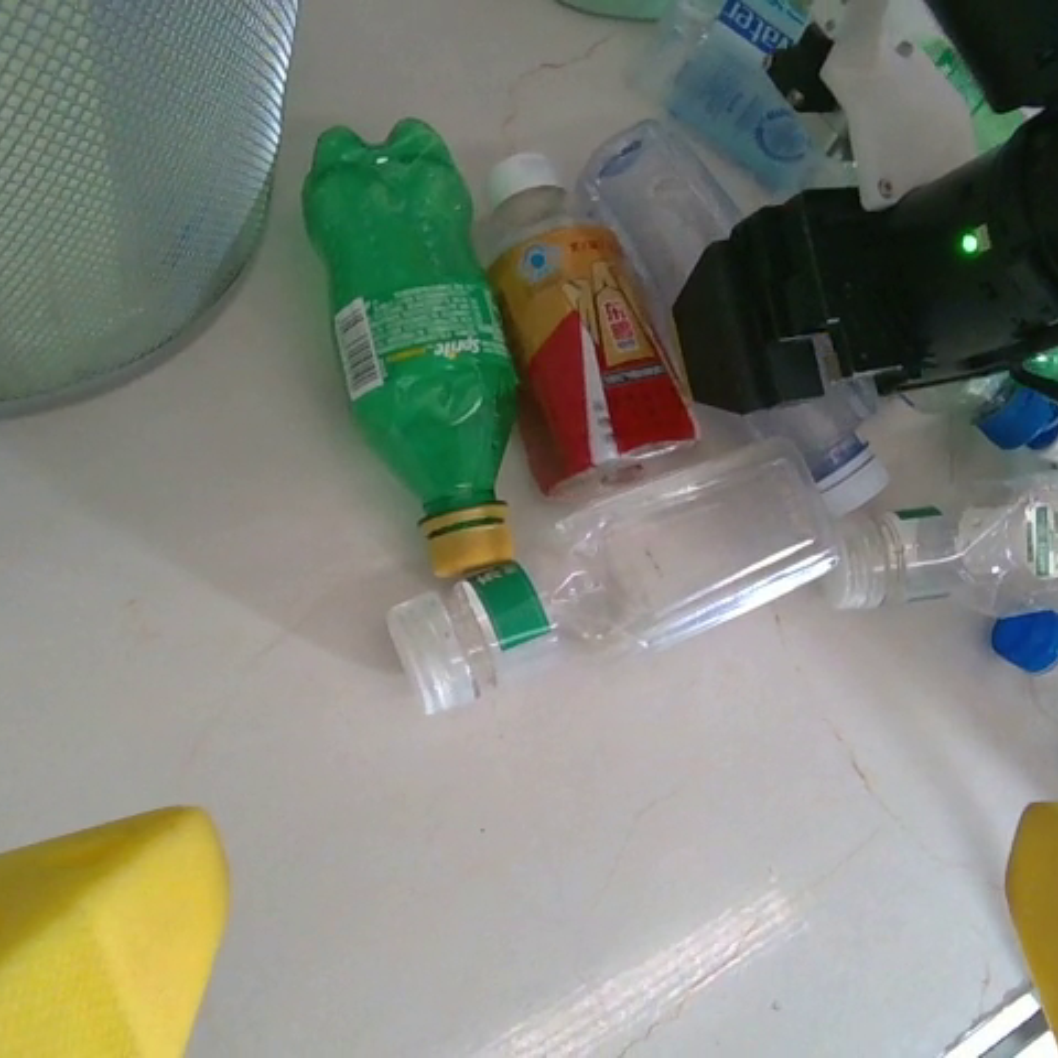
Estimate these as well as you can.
Starting above the green bottle seen at (413, 331), does the gripper need to move right in the image to reach the long bottle seen at (666, 563)?
yes

Wiping the photo from its left edge toward its right edge, which gets reached sooner, the green bottle seen at (413, 331) or the long bottle seen at (666, 563)?
the green bottle

Pulling a blind down over this picture from the top, which disappears first: the long bottle seen at (666, 563) or the green bottle seen at (413, 331)?
the green bottle

